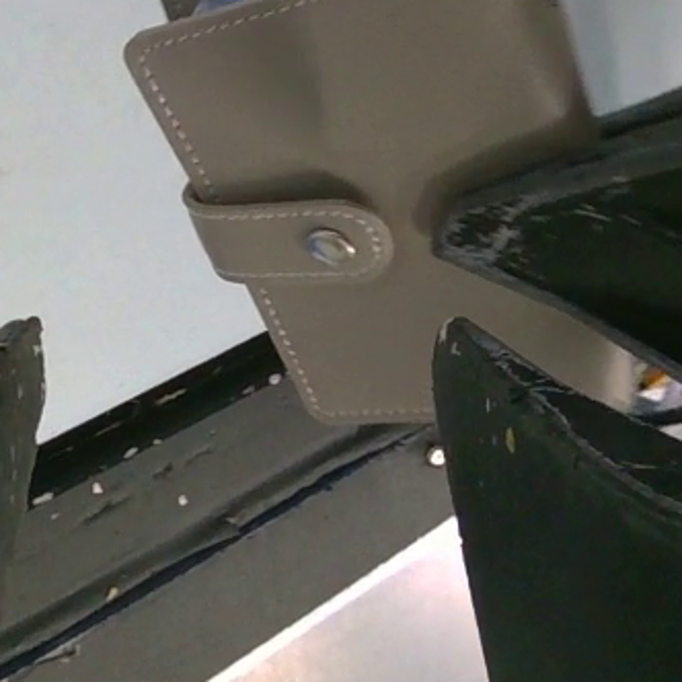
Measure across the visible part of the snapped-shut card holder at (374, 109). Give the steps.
True size ≈ 7.9 cm
Edges: (199, 238), (588, 141)
Size in the image = √((588 − 199)² + (238 − 141)²) = 401 px
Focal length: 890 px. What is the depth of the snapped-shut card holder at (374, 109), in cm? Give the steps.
Depth = focal length × true size / size in the image = 890 × 7.9 / 401 = 17.5 cm
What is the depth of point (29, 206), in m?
0.30
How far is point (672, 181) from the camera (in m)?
0.15
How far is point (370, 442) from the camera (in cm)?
39.9
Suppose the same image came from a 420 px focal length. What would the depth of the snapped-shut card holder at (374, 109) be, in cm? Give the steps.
Depth = focal length × true size / size in the image = 420 × 7.9 / 401 = 8.3 cm
